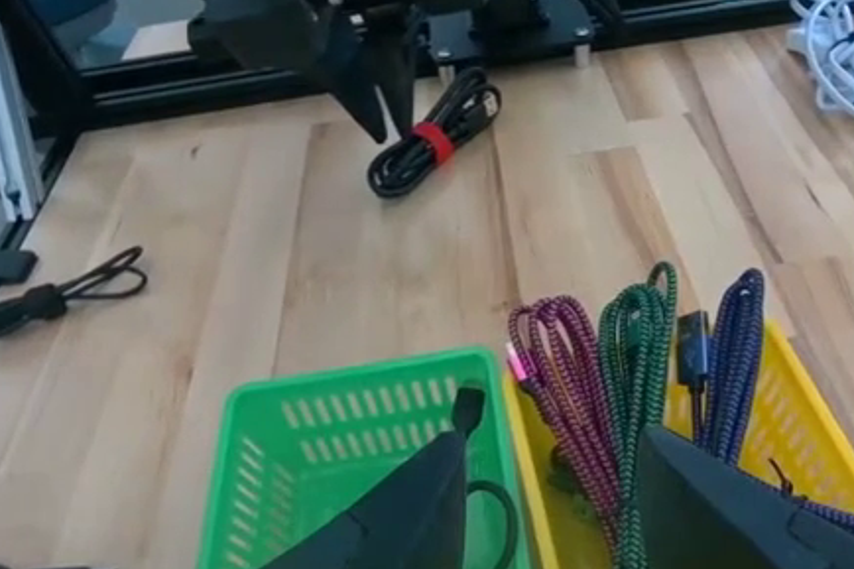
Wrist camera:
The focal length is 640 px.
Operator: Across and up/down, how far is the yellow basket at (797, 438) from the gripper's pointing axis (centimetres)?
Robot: 10.2cm to the right, 6.0cm down.
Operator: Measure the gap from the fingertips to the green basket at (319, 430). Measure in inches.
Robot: Roughly 7.7in.
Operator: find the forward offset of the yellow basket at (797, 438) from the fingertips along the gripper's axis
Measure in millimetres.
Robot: Roughly 116mm.
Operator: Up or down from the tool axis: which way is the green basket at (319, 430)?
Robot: Down.
